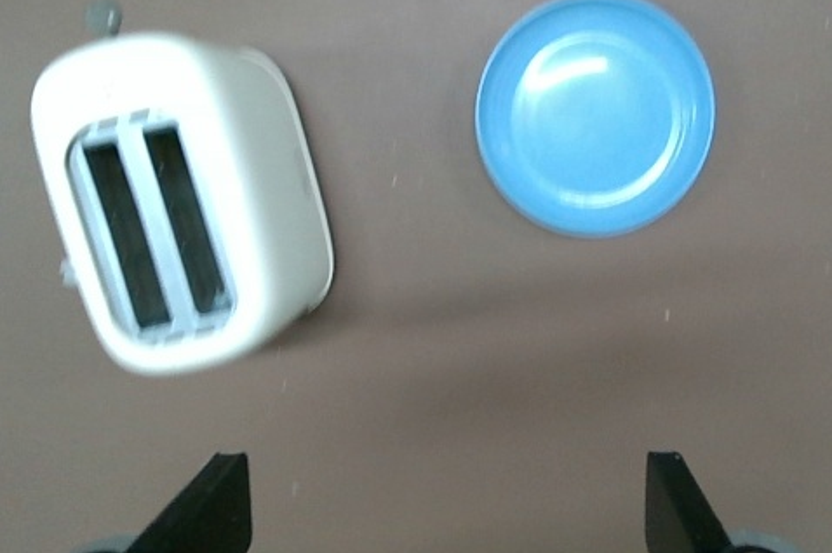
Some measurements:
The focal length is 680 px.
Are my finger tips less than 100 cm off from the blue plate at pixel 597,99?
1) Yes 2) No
1

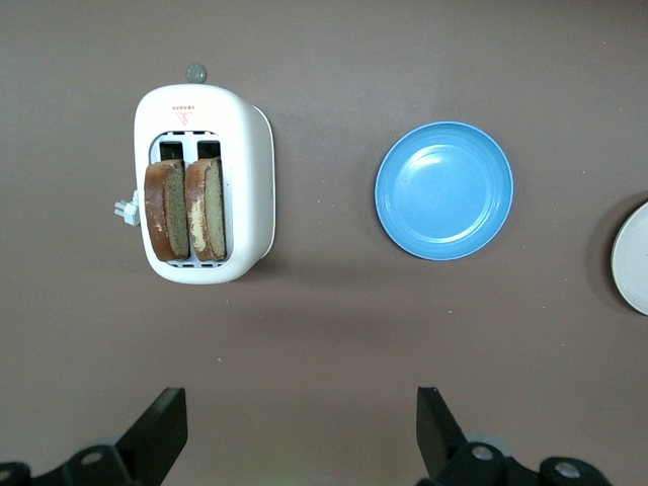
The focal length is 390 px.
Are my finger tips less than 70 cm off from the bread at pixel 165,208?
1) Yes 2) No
1

